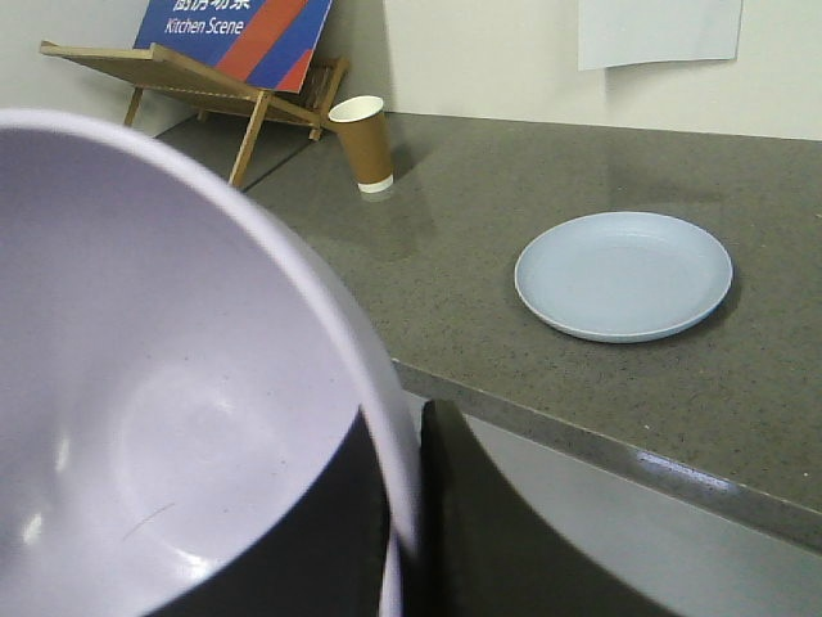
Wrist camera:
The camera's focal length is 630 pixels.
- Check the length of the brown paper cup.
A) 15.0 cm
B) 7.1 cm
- A
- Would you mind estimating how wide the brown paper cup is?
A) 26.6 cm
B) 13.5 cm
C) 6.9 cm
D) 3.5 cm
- C
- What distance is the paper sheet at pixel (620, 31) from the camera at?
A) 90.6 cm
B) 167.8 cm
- A
